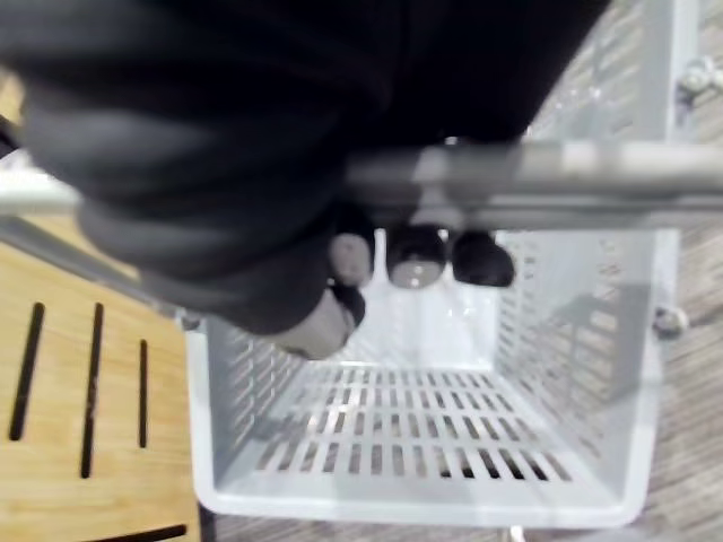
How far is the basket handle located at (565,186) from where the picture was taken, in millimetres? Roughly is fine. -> Along the camera's viewing axis, the basket handle located at (565,186) is 69mm out.
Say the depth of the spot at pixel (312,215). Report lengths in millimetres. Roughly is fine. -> Looking through the camera, the spot at pixel (312,215) is about 61mm away.
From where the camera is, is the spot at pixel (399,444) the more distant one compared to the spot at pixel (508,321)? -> Nope
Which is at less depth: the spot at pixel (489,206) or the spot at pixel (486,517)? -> Of the two, the spot at pixel (489,206) and the spot at pixel (486,517), the one nearest the camera is the spot at pixel (489,206).
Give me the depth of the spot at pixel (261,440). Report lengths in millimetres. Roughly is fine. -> Relative to the camera, the spot at pixel (261,440) sits at a depth of 261mm.
